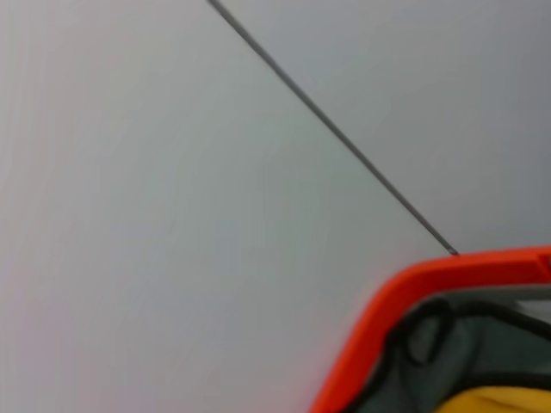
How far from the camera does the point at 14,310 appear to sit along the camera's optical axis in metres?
0.27

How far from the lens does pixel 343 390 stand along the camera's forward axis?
33.2cm

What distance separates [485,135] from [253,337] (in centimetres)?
21.1

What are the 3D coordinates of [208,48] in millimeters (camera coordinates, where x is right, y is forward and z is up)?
(-34, 297, 91)

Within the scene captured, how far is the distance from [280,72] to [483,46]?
0.486 feet

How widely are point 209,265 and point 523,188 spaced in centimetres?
23.5

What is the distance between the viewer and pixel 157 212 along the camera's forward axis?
0.29 m

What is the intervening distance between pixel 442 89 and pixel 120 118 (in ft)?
0.69

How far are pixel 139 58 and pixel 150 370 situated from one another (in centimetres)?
17.3

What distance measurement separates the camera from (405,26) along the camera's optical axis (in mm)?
336

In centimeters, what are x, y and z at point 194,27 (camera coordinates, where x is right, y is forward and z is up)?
(-4.2, 29.3, 10.1)

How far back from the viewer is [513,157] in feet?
1.24

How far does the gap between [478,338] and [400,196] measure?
3.96 inches

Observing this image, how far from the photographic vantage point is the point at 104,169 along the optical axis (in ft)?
0.93

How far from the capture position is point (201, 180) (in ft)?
0.99

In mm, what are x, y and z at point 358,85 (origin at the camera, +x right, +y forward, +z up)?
(56, 330, 78)

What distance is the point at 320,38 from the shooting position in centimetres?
31.7

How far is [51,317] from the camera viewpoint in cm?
27.7
